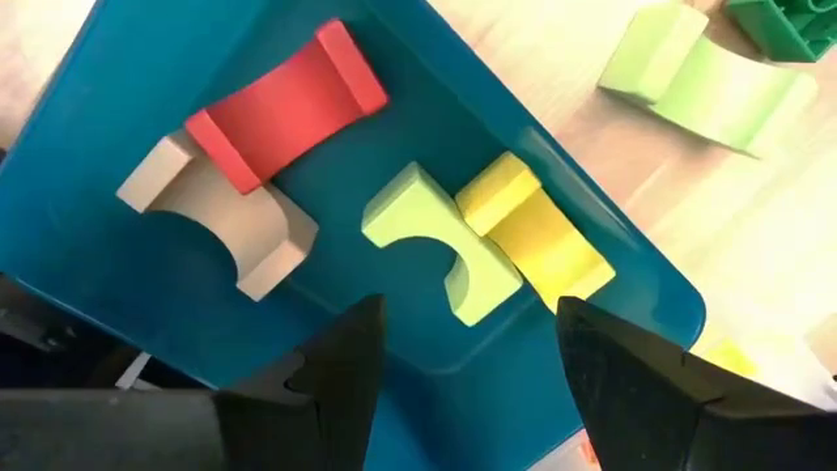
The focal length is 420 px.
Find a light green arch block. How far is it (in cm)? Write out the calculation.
Pixel: (736, 98)
Edges: (624, 36), (795, 121)
Apparent span = √((795 - 624)² + (121 - 36)²) = 191 px
Real span ≈ 6.6 cm
Depth = focal length × real span / apparent span = 420 × 6.6 / 191 = 14.5 cm
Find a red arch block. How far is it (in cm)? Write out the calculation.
Pixel: (256, 130)
Edges: (214, 162), (364, 58)
Apparent span = √((364 - 214)² + (162 - 58)²) = 183 px
Real span ≈ 6.0 cm
Depth = focal length × real span / apparent span = 420 × 6.0 / 183 = 13.8 cm
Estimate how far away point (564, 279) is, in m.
0.17
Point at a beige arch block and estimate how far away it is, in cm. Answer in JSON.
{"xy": [266, 230], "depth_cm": 15.8}
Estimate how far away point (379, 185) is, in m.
0.18
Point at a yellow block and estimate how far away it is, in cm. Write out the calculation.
Pixel: (506, 182)
Edges: (465, 218), (526, 166)
Apparent span = √((526 - 465)² + (218 - 166)²) = 80 px
Real span ≈ 2.9 cm
Depth = focal length × real span / apparent span = 420 × 2.9 / 80 = 15.2 cm
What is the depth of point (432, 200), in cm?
15.0
